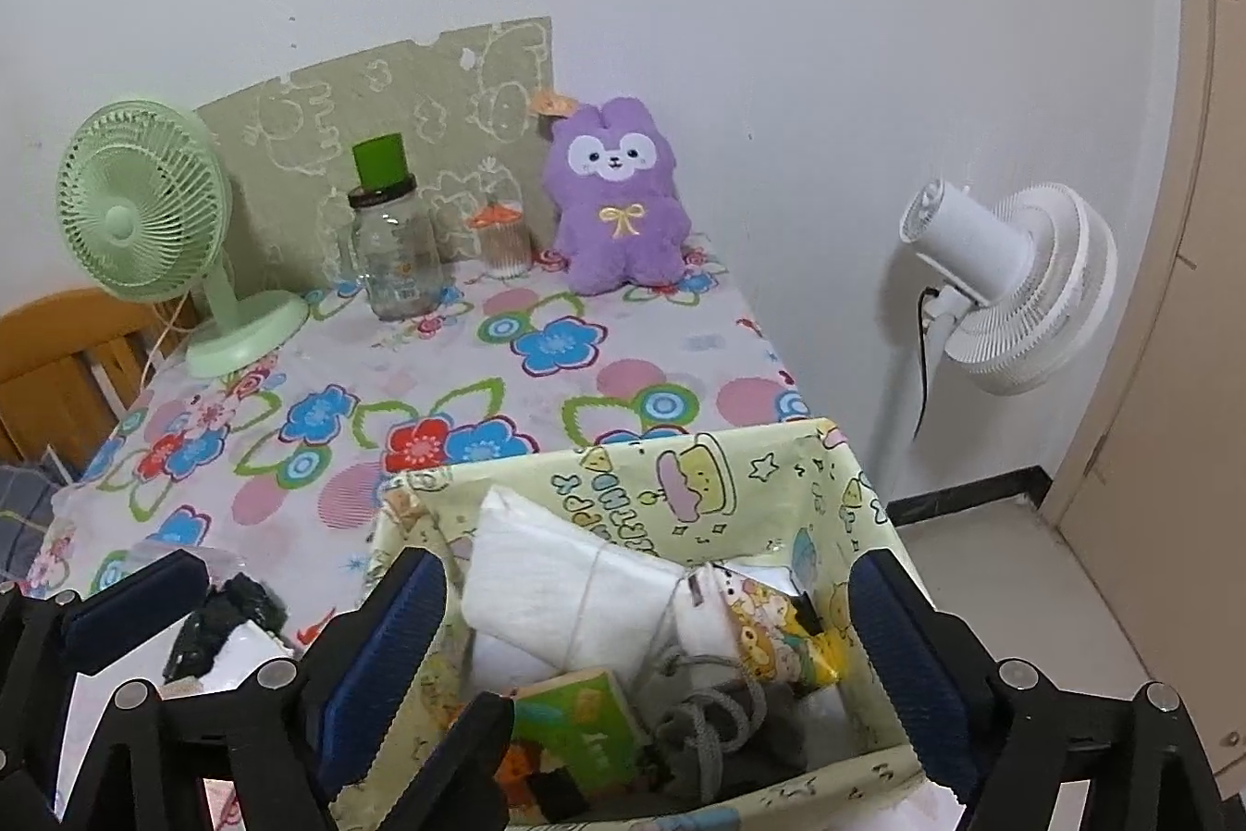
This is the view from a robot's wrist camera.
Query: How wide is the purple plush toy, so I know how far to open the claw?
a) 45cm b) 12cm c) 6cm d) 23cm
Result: b)
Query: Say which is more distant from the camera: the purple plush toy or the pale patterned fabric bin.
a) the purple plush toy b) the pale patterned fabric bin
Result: a)
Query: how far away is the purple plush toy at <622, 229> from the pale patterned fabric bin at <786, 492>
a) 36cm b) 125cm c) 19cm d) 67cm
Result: a)
